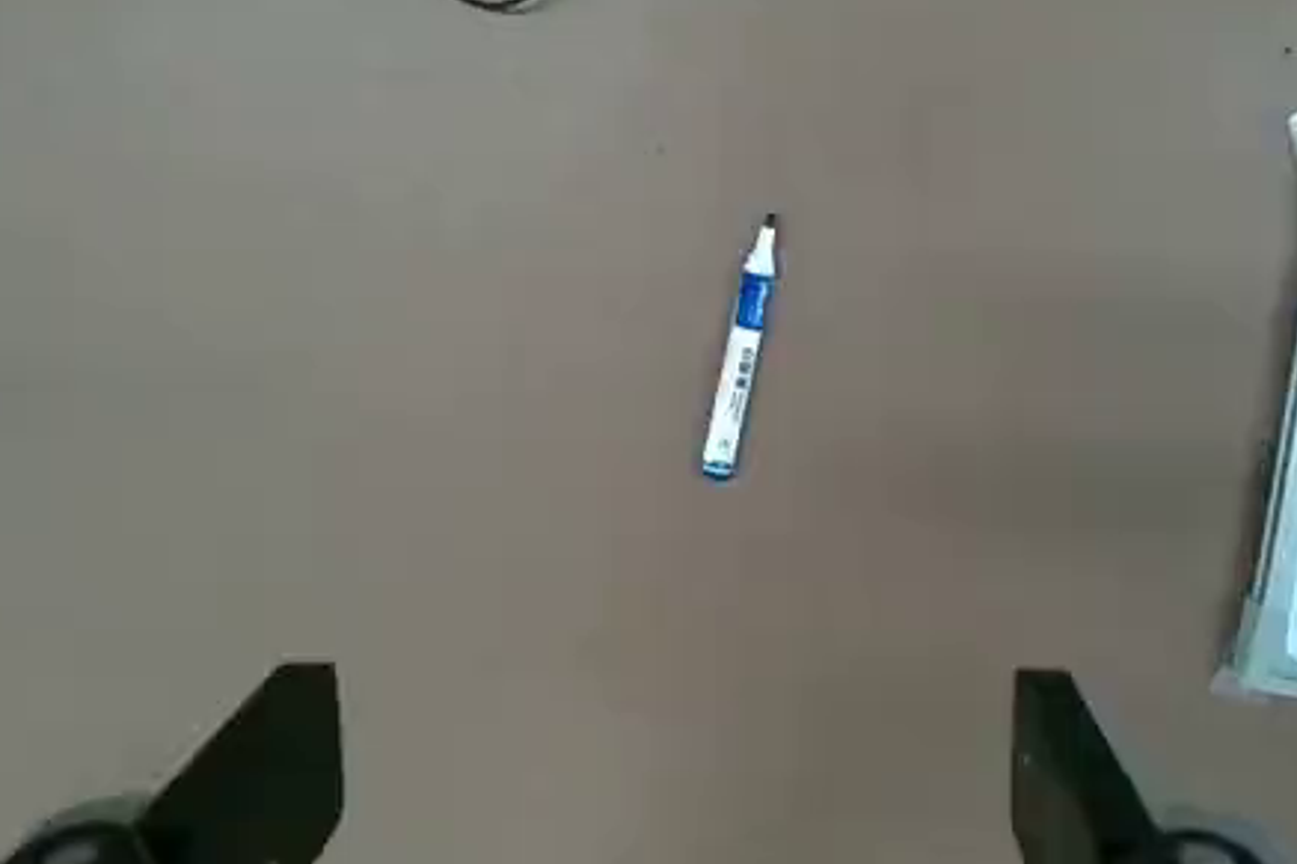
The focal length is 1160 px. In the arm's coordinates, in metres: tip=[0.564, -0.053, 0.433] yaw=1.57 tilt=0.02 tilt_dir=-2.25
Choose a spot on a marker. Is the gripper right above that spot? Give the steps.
Marker: pixel (761, 268)
Where the gripper would land: (756, 319)
Gap right in the image ≈ 0.002 m
Gap up in the image ≈ 0.025 m
Image right, in the arm's axes = (cos(yaw), sin(yaw)) = (cos(1.57), sin(1.57)) = (0.001, 1.000)
Image up, in the arm's axes = (-sin(yaw), cos(yaw)) = (-1.000, 0.001)
Move = gap right · image right + gap up · image up = 0.002 · (0.001, 1.000) + 0.025 · (-1.000, 0.001) = (-0.025, 0.002) m
Target = tip + move = (0.564, -0.053) + (-0.025, 0.002) = (0.539, -0.051) m
Distance to move = √((-0.025)² + 0.002²) = 0.025 m
Lined up (within 0.02 m)? 0.025 ≥ 0.02, so no
